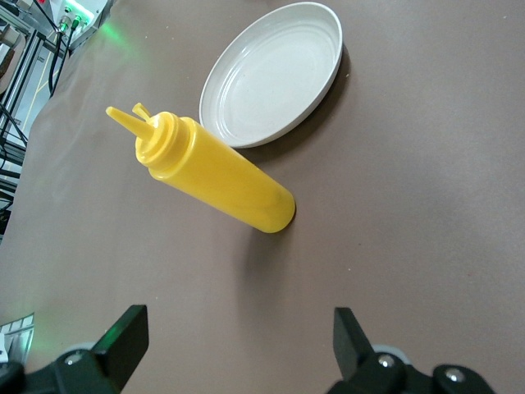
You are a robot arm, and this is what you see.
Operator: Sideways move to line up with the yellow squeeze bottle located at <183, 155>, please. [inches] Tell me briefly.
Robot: About 1.6 inches to the left, I think.
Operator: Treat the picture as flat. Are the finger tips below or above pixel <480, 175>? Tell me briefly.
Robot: The finger tips appear below pixel <480, 175> in the picture.
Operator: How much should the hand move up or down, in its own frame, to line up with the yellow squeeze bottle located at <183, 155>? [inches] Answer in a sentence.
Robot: You need 3.2 inches up.
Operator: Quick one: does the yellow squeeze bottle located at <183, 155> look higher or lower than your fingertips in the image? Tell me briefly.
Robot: In the image, the yellow squeeze bottle located at <183, 155> appears higher than the fingertips.
